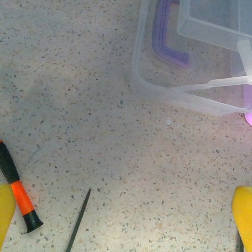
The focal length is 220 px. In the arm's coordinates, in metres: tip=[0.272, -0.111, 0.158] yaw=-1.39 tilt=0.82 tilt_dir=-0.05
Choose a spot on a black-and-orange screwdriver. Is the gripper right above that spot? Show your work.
Black-and-orange screwdriver: at (10, 171)
Where the gripper would land: (89, 192)
Error right in the image ~ -0.079 m
Error up in the image ~ 0.018 m
Image right, in the arm's axes = (cos(yaw), sin(yaw)) = (cos(-1.39), sin(-1.39)) = (0.180, -0.984)
Image up, in the arm's axes = (-sin(yaw), cos(yaw)) = (0.984, 0.180)
Move = error right * image right + error up * image up = -0.079 * (0.180, -0.984) + 0.018 * (0.984, 0.180) = (0.003, 0.081) m
Target = tip + move = (0.272, -0.111) + (0.003, 0.081) = (0.275, -0.030) m
Length of the move = sqrt(0.003**2 + 0.081**2) = 0.081 m
Lined up (within 0.02 m)? 0.081 >= 0.02, so no
